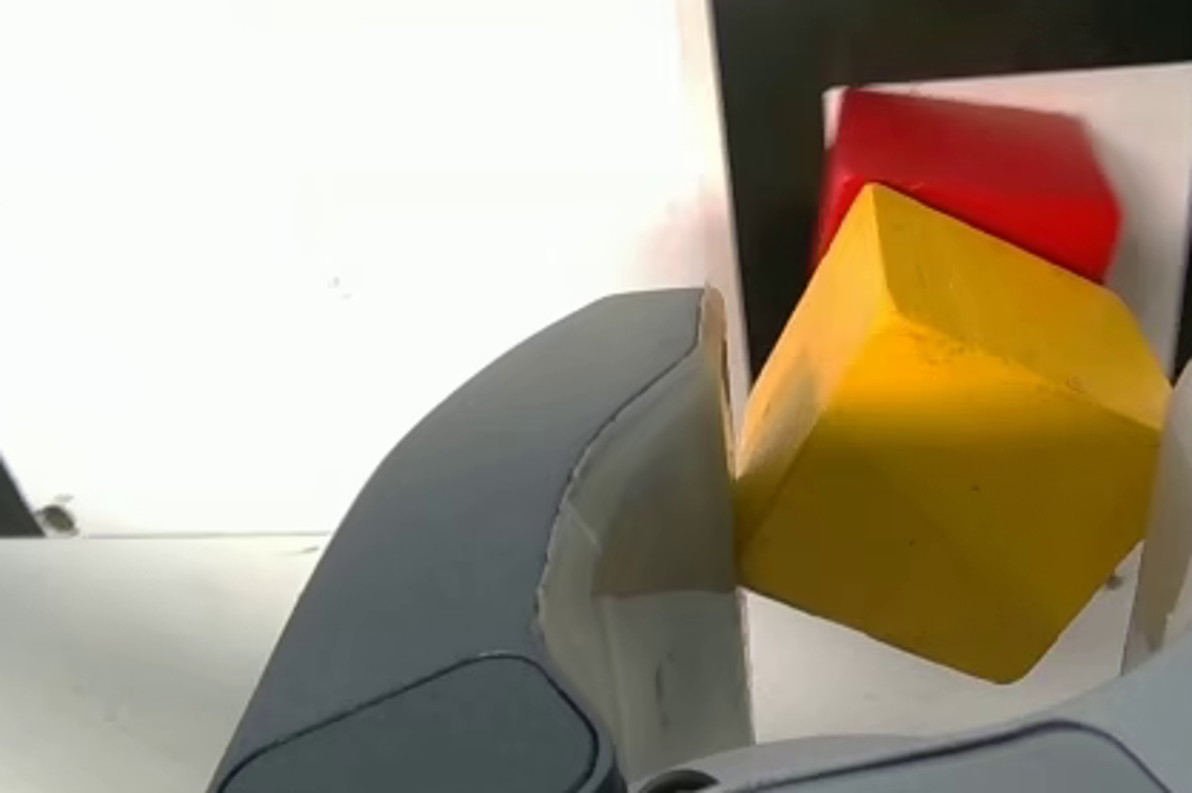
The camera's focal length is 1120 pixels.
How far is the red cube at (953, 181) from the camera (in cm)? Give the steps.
Real size ≈ 4.1 cm
Endpoints: (828, 168), (1120, 200)
Apparent size = √((1120 - 828)² + (200 - 168)²) = 294 px
Distance = focal length × real size / apparent size = 1120 × 4.1 / 294 = 15.6 cm
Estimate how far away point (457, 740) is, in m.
0.070
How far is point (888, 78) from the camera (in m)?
0.184
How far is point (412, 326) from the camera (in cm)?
21.8
